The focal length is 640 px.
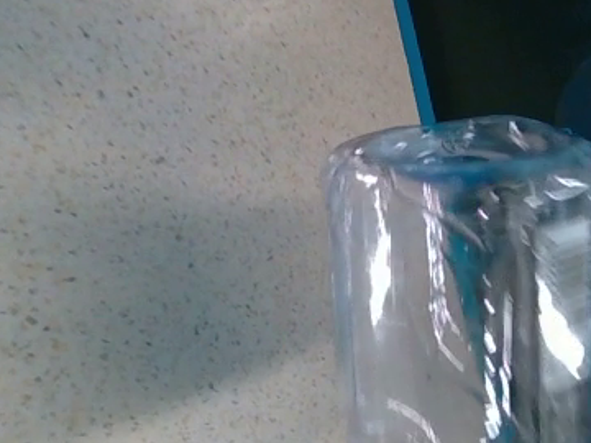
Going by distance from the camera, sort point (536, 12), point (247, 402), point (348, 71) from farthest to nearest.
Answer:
point (536, 12) → point (348, 71) → point (247, 402)

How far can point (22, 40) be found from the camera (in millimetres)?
307

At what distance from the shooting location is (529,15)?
689 mm

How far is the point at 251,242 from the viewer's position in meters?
0.410

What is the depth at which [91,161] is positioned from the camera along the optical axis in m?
0.322

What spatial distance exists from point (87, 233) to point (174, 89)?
4.54 inches

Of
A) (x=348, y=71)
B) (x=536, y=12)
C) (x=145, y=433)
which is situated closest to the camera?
(x=145, y=433)

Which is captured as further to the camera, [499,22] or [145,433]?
[499,22]

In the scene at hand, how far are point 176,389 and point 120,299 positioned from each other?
0.056 m

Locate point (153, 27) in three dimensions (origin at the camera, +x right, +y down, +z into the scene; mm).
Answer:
(-83, -113, 383)

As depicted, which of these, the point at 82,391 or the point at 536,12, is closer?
the point at 82,391

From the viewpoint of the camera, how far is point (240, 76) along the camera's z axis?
441 millimetres

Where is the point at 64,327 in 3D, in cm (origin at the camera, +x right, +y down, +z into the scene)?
(-10.3, 4.7, 28.8)

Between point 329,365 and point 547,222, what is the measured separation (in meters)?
0.351

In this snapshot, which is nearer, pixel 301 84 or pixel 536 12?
pixel 301 84

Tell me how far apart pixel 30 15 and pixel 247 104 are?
0.158 metres

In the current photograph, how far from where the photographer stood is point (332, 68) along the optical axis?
551mm

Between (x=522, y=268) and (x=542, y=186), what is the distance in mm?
15

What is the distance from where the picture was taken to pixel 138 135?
1.155 ft

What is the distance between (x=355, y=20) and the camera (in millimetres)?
614

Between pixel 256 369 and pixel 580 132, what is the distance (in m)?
0.463

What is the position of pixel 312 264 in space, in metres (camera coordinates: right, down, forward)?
(0.013, 0.032, 0.459)

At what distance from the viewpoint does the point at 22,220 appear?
28.4cm
